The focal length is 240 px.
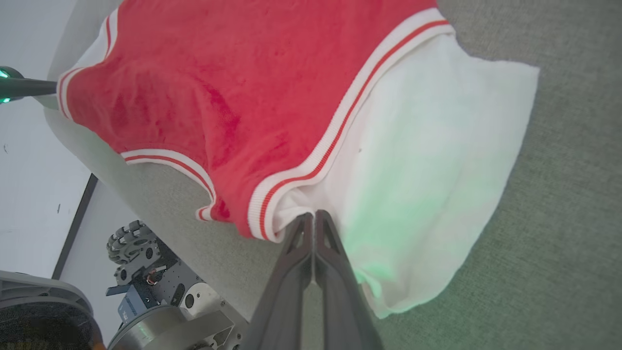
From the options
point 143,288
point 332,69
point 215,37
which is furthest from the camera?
point 143,288

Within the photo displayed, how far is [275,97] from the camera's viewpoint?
0.17 meters

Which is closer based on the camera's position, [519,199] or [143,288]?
[519,199]

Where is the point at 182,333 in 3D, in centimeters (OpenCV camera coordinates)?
(-19.3, 24.3, 36.1)

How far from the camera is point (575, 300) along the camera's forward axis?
10.0 cm

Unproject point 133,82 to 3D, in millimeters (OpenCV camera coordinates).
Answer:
(-163, -85, 219)

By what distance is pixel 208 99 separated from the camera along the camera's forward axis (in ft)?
0.60

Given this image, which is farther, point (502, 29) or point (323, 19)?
point (323, 19)

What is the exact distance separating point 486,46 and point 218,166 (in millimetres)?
173

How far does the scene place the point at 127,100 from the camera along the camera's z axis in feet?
0.73

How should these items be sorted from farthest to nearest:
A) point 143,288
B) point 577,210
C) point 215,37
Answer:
point 143,288
point 215,37
point 577,210

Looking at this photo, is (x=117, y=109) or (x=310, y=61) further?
(x=117, y=109)

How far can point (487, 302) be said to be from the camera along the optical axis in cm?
11.9

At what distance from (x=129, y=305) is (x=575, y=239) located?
2.459 feet

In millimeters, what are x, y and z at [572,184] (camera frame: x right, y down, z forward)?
(118, 5, 102)

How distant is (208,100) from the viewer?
181 mm

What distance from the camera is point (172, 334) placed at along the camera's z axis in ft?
1.17

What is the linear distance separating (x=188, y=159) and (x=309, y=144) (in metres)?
0.12

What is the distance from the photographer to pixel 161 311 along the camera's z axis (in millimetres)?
402

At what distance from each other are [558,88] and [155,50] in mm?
292

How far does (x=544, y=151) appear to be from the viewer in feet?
0.36

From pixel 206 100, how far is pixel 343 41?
10.8cm

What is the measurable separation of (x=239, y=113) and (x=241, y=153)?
0.03 meters
